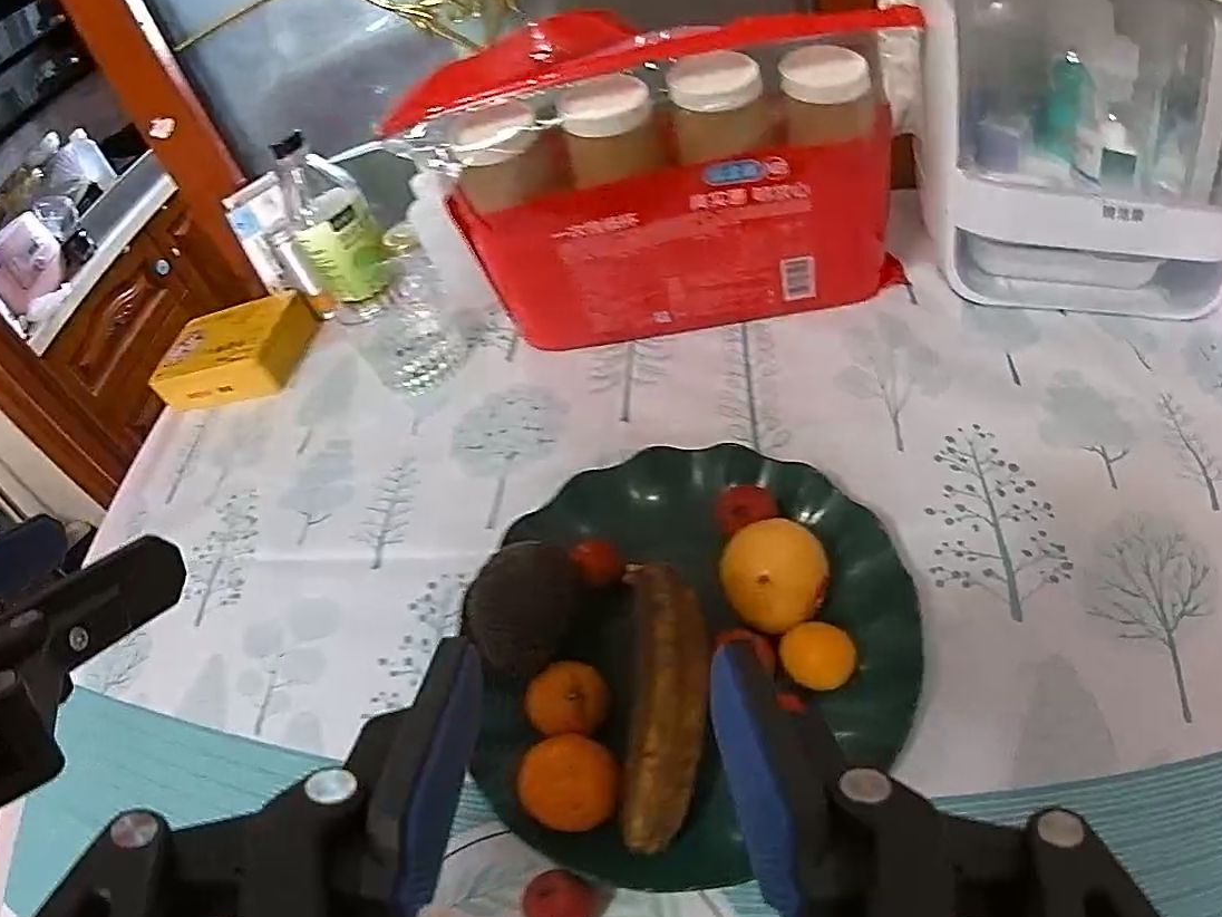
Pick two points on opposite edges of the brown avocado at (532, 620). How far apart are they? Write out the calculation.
True span ≈ 6.2 cm
Edge pixels: (490, 556), (558, 658)
Span in the image = √((558 − 490)² + (658 − 556)²) = 123 px
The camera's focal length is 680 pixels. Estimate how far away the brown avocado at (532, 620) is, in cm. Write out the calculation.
Depth = focal length × true span / span in the image = 680 × 6.2 / 123 = 34.3 cm
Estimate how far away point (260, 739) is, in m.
0.382
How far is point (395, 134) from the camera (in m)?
0.372
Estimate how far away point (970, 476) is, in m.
0.359
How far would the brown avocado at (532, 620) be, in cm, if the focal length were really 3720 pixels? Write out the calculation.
Depth = focal length × true span / span in the image = 3720 × 6.2 / 123 = 187.5 cm
